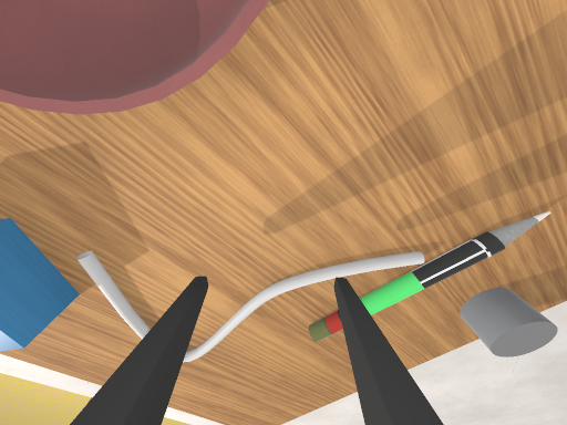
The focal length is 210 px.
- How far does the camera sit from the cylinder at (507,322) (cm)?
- 11.7 centimeters
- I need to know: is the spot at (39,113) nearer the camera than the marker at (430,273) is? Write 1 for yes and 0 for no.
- 1
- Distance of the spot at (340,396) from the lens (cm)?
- 19.9 centimeters
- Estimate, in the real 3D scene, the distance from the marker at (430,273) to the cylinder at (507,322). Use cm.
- 5.6 centimeters
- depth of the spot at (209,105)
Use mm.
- 79 millimeters
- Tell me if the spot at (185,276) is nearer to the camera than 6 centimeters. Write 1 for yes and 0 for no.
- 0
